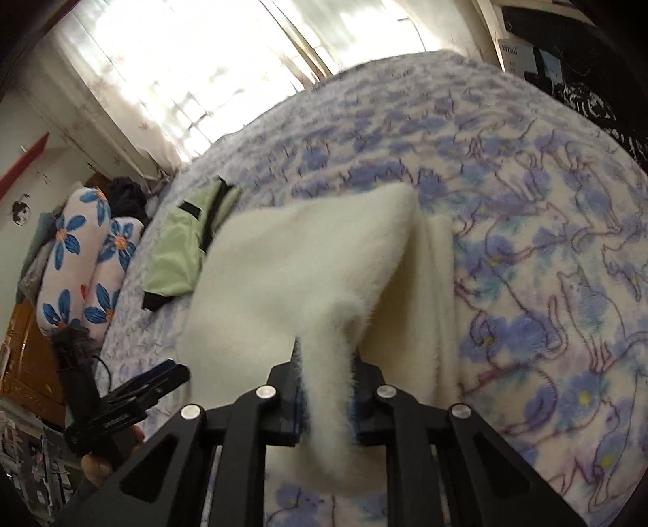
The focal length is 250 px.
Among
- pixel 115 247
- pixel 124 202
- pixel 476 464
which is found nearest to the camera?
pixel 476 464

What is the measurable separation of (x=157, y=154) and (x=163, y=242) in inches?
38.55

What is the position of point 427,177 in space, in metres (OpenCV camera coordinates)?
(0.137, -0.136, 0.292)

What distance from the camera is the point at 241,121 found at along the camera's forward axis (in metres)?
1.08

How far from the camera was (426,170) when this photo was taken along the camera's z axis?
0.975 feet

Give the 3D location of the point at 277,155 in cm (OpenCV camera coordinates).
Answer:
(-11.5, -30.0, 54.1)

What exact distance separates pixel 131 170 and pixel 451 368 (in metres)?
1.65

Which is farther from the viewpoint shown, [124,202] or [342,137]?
[124,202]

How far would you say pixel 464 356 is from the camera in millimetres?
179

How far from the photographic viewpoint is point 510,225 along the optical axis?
0.21m

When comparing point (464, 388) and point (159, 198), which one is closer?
point (464, 388)

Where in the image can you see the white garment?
[307,259]

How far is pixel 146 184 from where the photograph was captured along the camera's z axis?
110.6 cm

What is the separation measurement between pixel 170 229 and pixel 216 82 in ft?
2.97

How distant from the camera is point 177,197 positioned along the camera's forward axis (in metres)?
0.85

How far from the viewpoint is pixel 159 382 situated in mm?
176

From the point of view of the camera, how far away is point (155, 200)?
45.93 inches
